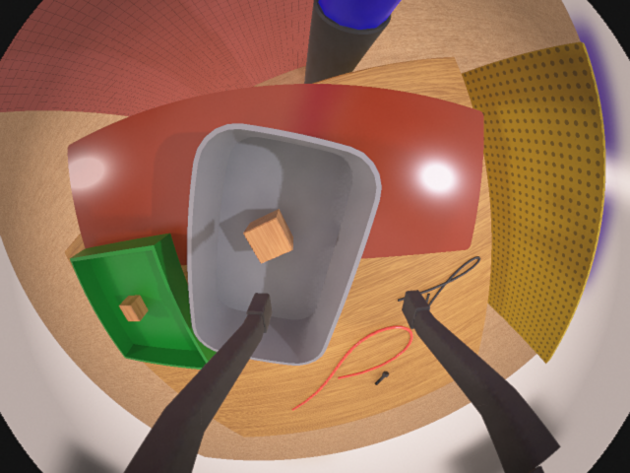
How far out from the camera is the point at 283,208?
0.246 m

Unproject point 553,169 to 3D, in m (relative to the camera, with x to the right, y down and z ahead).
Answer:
(0.450, -0.125, 0.235)

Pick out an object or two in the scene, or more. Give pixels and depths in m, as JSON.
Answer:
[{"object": "block", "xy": [134, 307], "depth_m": 0.252}, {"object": "cube", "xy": [269, 236], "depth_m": 0.217}, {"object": "bin", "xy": [315, 222], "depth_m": 0.255}, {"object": "tray", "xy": [144, 281], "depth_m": 0.266}]

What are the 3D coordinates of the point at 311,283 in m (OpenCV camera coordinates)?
(-0.004, 0.060, 0.283)

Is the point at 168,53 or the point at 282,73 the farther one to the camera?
the point at 282,73

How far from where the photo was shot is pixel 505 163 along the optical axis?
1.206 ft

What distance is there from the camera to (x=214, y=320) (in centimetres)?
24.8

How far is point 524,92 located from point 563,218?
25.3 centimetres

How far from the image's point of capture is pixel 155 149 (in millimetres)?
209

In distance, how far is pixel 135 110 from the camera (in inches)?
20.53

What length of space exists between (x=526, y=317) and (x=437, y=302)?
1.411ft

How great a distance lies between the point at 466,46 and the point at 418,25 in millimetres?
364

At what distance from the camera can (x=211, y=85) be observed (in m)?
0.688

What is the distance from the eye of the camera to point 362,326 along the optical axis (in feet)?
1.062

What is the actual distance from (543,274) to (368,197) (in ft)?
1.743

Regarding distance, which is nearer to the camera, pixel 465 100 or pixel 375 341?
pixel 465 100

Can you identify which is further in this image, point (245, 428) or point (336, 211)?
point (245, 428)

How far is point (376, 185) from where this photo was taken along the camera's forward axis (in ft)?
0.542
